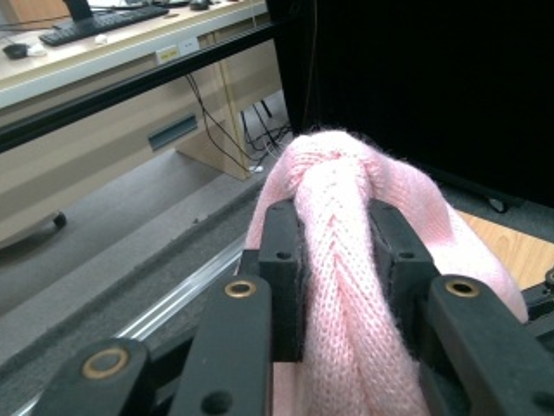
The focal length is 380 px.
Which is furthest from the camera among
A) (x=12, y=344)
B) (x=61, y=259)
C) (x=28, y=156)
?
(x=61, y=259)

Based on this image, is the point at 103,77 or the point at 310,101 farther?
the point at 310,101

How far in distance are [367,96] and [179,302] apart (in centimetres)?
102.9

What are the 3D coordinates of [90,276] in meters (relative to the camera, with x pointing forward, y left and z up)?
(1.417, 0.691, -0.254)

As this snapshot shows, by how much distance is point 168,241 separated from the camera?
1.51 m

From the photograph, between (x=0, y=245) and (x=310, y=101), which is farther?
(x=0, y=245)

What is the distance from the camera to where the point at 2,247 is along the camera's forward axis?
153.0 centimetres

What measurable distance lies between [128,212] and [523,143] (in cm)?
154.2

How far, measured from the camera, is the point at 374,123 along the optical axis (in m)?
1.51

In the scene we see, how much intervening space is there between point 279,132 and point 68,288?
4.076 feet

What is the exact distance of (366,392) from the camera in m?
0.07

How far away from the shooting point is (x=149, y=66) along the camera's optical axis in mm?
1247

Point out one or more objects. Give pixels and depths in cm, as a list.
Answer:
- pink knit (340, 260): 8.5 cm

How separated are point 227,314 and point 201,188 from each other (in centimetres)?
173.9

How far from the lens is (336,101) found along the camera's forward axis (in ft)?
4.85

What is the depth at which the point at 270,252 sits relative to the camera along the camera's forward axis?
0.08 metres

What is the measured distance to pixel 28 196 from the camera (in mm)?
1155

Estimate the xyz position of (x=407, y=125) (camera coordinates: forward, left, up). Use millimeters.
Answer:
(1397, -493, 310)
